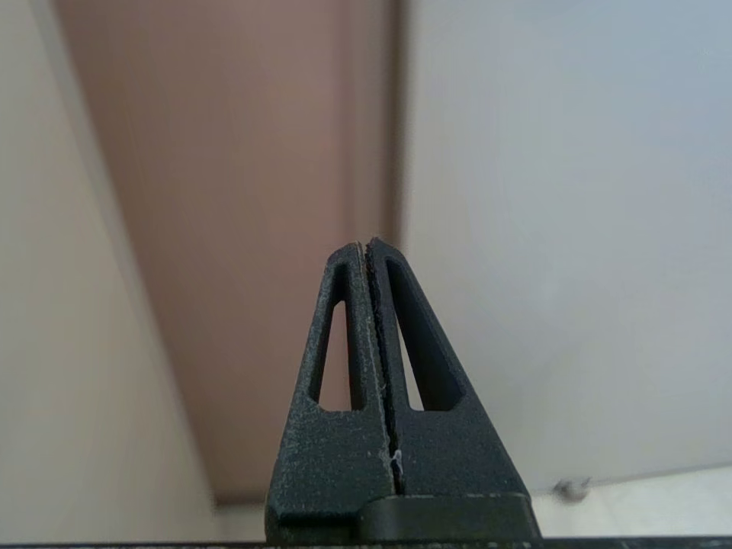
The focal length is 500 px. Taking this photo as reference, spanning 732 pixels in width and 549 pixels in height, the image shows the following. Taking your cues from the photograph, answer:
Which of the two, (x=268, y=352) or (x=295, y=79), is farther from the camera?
(x=268, y=352)

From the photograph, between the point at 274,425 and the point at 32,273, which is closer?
the point at 32,273

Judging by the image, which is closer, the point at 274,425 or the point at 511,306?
the point at 511,306

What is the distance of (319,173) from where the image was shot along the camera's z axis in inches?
22.20

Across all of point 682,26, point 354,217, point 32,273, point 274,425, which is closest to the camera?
point 32,273

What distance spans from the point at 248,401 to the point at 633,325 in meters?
0.548

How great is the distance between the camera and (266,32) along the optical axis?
477mm

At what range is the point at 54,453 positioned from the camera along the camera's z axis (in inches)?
12.11

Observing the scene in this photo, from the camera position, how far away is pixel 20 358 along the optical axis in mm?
281

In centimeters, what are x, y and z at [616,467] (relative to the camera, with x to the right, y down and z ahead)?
(42.6, 33.2, 88.9)

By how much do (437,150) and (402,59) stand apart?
92 mm

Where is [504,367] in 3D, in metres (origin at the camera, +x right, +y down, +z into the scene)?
(0.185, 0.127, 0.694)

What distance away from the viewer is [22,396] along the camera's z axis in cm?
27.9

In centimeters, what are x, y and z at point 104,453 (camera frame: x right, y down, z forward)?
(-21.1, 14.4, 37.9)

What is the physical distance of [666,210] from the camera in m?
0.588

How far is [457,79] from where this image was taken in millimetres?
463

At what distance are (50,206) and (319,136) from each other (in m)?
0.289

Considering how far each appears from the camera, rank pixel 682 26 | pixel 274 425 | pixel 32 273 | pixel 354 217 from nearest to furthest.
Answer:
pixel 32 273 → pixel 682 26 → pixel 354 217 → pixel 274 425

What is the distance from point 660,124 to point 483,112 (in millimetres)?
188

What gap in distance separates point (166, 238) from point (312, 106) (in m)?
0.232

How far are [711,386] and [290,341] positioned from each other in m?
0.640

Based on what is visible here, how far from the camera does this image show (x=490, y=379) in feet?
2.312

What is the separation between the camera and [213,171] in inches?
21.36
